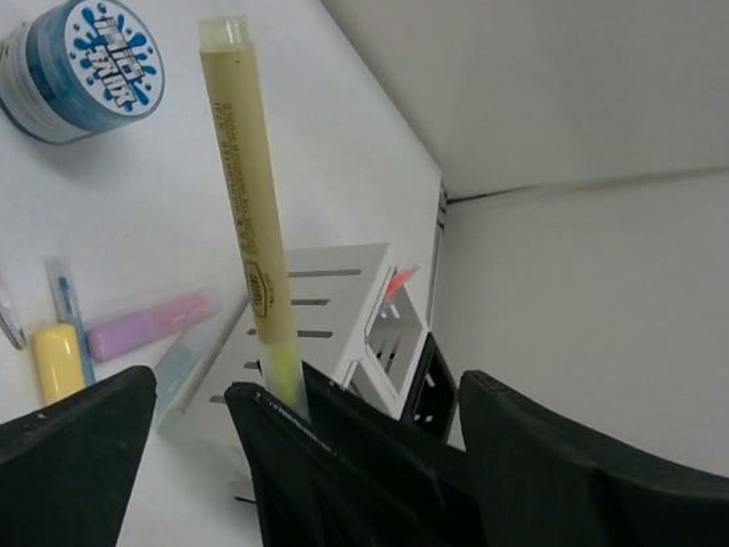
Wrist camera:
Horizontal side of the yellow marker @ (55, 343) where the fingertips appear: right
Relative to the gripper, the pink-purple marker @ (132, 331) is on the left.
